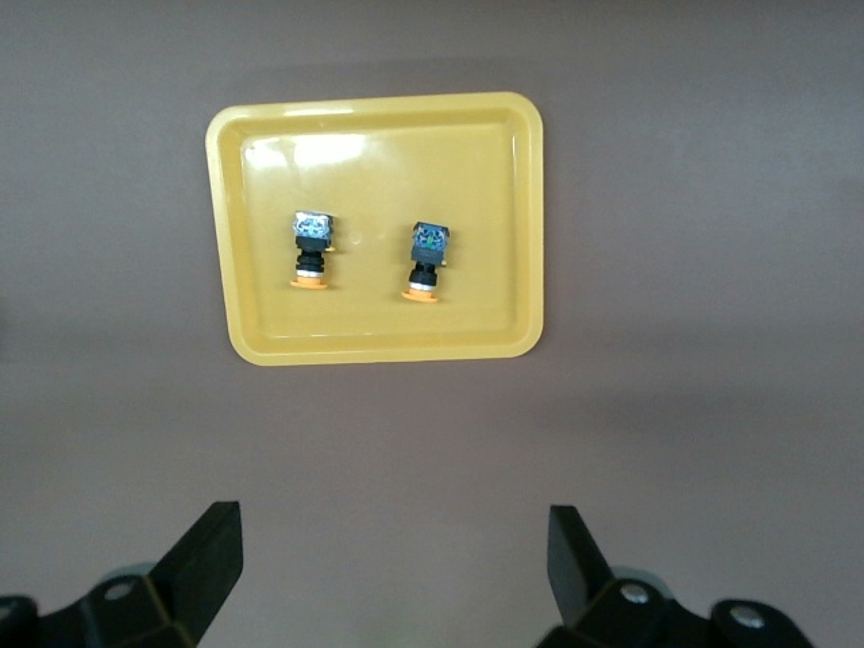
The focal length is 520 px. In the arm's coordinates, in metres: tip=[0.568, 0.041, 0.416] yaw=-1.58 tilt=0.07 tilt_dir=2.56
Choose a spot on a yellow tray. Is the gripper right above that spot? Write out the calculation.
Yellow tray: pixel (378, 189)
Where the gripper would land: (436, 313)
Error right in the picture: about -0.059 m
Error up in the picture: about 0.133 m
Picture right, in the arm's axes = (cos(yaw), sin(yaw)) = (cos(-1.58), sin(-1.58)) = (-0.009, -1.000)
Picture up, in the arm's axes = (-sin(yaw), cos(yaw)) = (1.000, -0.009)
Move = error right * picture right + error up * picture up = -0.059 * (-0.009, -1.000) + 0.133 * (1.000, -0.009) = (0.134, 0.058) m
Goal = tip + move = (0.568, 0.041) + (0.134, 0.058) = (0.702, 0.099) m
Length of the move = sqrt(0.134^2 + 0.058^2) = 0.146 m
Lined up (within 0.02 m)? 0.146 >= 0.02, so no
